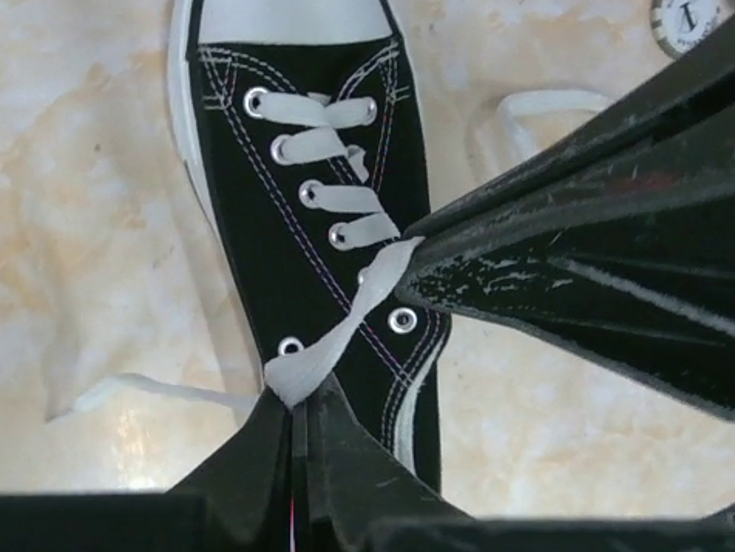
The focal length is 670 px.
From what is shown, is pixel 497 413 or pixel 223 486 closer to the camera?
pixel 223 486

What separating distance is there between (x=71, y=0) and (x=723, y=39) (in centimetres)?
20.0

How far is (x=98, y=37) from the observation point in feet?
0.747

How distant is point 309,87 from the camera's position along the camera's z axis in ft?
0.727

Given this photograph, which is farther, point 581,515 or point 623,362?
point 581,515

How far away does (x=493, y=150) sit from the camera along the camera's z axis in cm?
29.6

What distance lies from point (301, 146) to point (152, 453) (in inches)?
5.00

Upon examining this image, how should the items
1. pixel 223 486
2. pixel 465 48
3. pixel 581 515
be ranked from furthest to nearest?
pixel 581 515, pixel 465 48, pixel 223 486

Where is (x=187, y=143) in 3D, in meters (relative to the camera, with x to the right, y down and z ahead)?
(-0.061, -0.045, 0.223)

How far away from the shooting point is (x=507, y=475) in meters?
0.309

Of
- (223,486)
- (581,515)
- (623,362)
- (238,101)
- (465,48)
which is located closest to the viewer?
(223,486)

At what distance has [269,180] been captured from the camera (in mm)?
219

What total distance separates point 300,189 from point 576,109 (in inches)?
6.17

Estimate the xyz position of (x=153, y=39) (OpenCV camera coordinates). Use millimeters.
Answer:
(-77, -85, 235)

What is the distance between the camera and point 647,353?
0.146m

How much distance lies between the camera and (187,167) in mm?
242

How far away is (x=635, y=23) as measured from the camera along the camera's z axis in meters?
0.324

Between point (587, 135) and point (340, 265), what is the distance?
0.108 metres

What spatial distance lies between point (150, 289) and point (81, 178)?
1.82 inches

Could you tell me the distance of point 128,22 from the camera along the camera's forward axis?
0.760ft

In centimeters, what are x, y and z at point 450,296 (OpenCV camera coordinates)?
(1.8, 0.5, 15.2)

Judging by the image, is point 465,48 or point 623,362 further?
point 465,48

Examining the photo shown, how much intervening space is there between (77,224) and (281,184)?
0.075m
